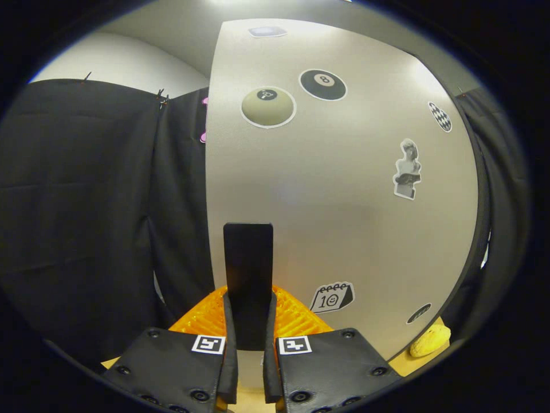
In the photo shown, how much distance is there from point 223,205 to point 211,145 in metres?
0.057

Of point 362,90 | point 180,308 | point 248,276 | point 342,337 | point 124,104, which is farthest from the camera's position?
point 180,308

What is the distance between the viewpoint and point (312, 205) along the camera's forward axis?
14.2 cm

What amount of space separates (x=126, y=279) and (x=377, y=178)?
3.878 feet

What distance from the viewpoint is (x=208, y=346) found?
0.050 m

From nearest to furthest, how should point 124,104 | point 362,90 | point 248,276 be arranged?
point 248,276, point 362,90, point 124,104

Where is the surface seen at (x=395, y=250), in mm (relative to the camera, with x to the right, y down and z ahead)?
(116, 45, 144)

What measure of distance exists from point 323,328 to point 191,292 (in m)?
1.152

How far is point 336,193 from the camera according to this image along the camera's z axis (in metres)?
0.141

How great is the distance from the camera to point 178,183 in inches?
35.34

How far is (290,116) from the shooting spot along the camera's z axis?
0.136 meters

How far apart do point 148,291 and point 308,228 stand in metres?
1.232

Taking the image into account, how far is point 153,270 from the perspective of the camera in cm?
93.7

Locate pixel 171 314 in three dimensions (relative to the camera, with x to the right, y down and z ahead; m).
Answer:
(-0.738, 0.917, 0.981)

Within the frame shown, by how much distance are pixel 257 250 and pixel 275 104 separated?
13.2 centimetres

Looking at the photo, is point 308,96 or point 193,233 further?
point 193,233

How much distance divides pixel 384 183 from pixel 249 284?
0.139m

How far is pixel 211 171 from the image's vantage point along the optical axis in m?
0.136

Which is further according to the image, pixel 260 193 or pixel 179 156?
pixel 179 156

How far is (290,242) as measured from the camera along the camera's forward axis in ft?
0.475

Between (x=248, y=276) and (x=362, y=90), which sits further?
(x=362, y=90)

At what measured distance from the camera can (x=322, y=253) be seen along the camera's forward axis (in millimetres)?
146

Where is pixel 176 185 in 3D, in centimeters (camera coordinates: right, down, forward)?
(-53.7, -13.5, 89.7)
